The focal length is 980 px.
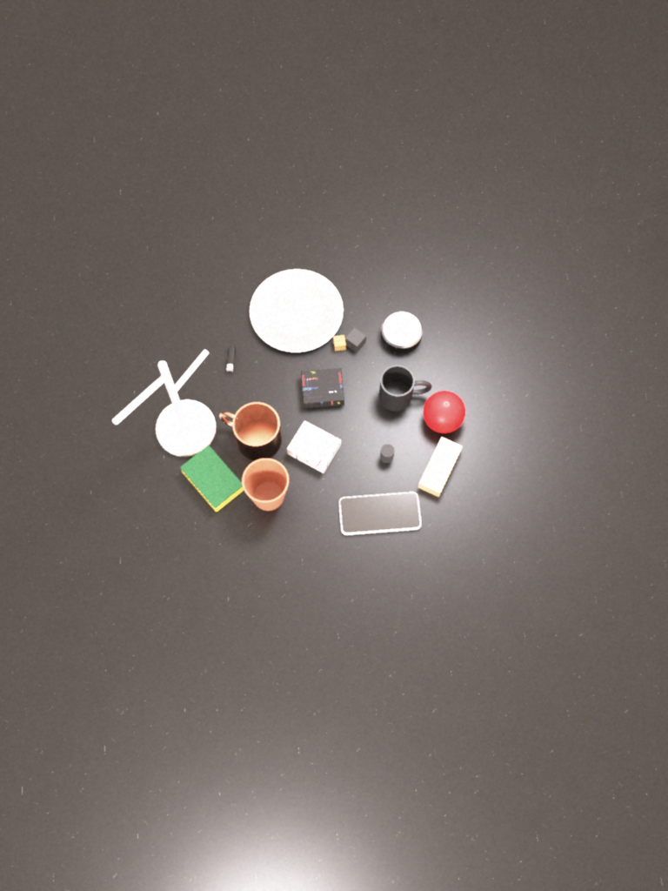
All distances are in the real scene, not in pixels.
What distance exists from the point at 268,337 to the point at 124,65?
79.5 centimetres

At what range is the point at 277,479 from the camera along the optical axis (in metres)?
1.916

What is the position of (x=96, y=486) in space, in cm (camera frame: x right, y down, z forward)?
(-46.6, 8.1, 193.5)

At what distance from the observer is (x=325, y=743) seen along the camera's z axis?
5.792 feet

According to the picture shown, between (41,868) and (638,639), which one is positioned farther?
(638,639)

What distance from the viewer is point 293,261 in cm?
211.5

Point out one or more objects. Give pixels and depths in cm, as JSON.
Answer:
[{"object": "block", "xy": [356, 340], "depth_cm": 201.5}, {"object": "plug", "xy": [230, 358], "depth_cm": 201.9}]

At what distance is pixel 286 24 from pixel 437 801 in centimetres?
176.4

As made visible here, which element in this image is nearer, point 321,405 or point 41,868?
point 41,868

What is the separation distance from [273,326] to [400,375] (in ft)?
0.953

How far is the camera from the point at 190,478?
75.27 inches

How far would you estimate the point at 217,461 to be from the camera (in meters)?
1.924

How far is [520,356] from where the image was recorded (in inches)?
80.19

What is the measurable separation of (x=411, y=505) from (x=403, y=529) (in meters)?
0.050

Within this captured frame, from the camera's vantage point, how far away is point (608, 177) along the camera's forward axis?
7.192 ft

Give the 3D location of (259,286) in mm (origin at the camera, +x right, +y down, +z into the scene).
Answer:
(-157, -335, 2077)

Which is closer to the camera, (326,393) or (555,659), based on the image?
(555,659)

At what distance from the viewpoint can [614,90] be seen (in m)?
2.278
